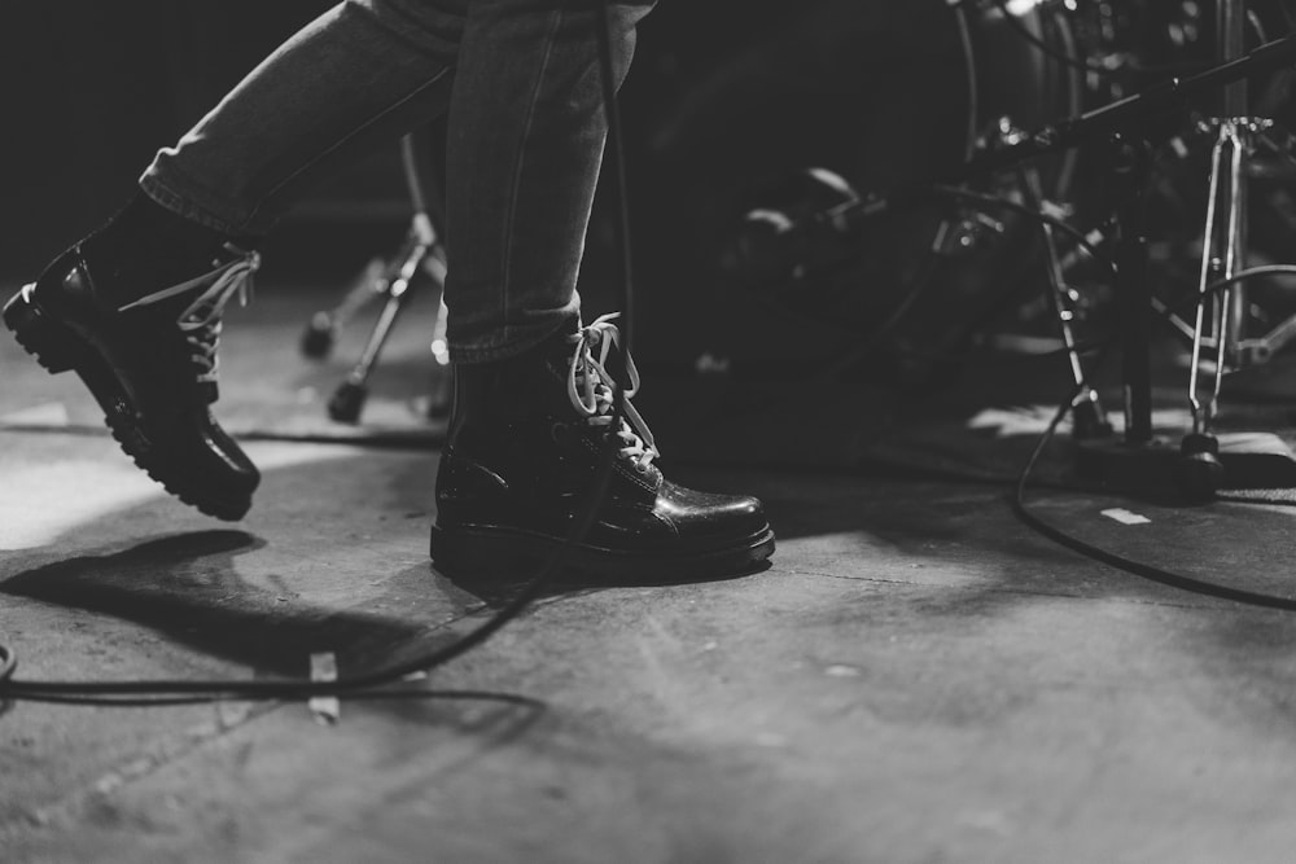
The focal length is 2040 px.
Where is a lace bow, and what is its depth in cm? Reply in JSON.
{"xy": [603, 389], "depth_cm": 176.5}
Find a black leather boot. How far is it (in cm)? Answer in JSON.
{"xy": [556, 469], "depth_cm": 173.2}
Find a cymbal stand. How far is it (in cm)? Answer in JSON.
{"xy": [1063, 312], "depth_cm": 216.7}
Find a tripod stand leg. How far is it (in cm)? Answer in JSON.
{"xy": [1215, 271], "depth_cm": 211.9}
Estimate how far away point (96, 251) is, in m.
1.790
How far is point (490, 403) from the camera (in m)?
1.726
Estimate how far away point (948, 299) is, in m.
2.480
